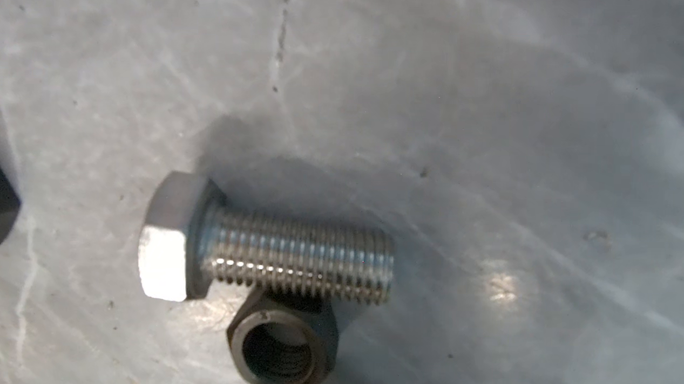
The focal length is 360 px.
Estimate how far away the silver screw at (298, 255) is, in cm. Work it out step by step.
Physical size: about 4.8 cm
Edges: (142, 230), (393, 271)
Apparent size = sqrt((393 - 142)^2 + (271 - 230)^2) = 254 px
Distance from the camera = focal length * physical size / apparent size = 360 * 4.8 / 254 = 6.8 cm
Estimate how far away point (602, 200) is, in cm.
7.7
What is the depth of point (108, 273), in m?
0.099
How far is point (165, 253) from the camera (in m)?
0.067
